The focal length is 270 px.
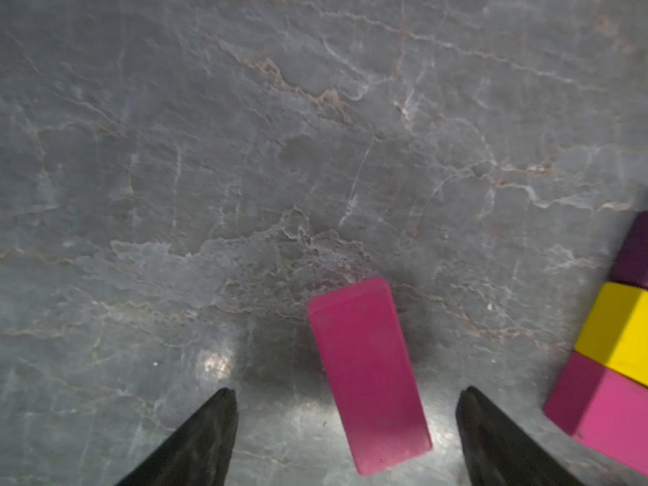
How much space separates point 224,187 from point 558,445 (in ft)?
0.558

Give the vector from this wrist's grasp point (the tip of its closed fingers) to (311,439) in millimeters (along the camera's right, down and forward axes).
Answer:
(-12, 22, 15)

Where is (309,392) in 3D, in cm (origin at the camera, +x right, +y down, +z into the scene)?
(-0.5, 5.5, 10.7)

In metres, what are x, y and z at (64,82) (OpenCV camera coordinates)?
(-0.087, -0.051, 0.099)

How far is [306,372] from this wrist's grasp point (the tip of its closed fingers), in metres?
0.019

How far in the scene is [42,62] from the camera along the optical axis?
0.324 ft

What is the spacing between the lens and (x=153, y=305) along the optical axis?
4.12 inches

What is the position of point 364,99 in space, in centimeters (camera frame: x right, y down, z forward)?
(1.5, -4.9, 9.9)

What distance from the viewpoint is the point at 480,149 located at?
101 mm

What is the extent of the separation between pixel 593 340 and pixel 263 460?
138 millimetres

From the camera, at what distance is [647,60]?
3.86 inches

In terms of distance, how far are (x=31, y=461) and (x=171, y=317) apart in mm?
73

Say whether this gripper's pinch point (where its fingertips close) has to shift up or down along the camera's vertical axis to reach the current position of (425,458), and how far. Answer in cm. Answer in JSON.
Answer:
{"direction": "down", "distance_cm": 3.3}

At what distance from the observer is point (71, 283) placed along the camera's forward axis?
10.4 cm

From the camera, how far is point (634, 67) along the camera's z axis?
0.322ft

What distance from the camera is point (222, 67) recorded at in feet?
0.324

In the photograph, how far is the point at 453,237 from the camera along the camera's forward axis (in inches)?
4.05

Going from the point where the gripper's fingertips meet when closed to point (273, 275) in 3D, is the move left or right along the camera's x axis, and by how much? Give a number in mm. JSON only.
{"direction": "left", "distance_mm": 26}

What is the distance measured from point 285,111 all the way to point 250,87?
14 mm

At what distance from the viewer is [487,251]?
0.103 meters

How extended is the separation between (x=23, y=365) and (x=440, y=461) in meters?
0.164

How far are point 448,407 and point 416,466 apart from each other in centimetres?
2.8
